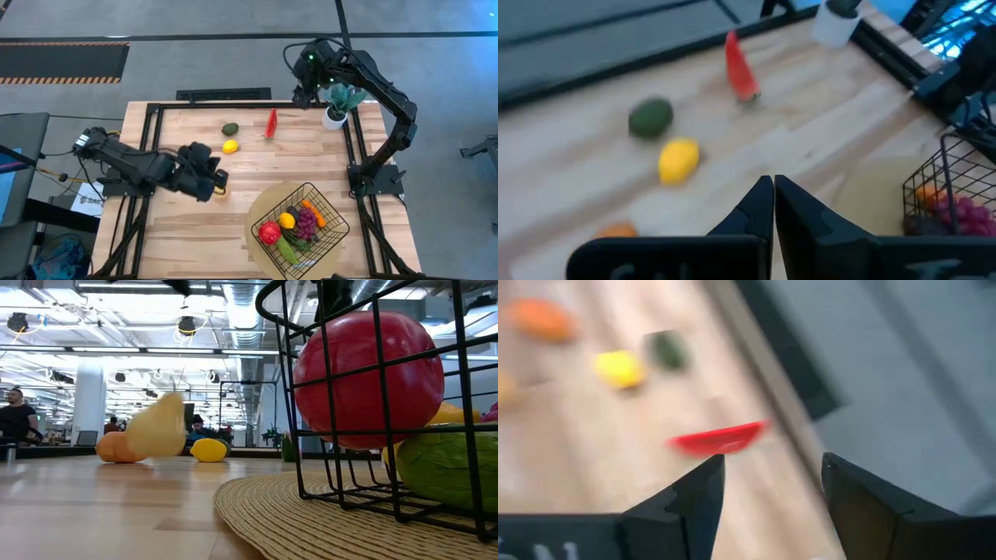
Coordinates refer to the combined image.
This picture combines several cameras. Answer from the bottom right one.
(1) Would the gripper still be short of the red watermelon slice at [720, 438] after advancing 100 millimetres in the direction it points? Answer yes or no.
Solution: Yes.
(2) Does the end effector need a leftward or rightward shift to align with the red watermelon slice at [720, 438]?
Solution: Left.
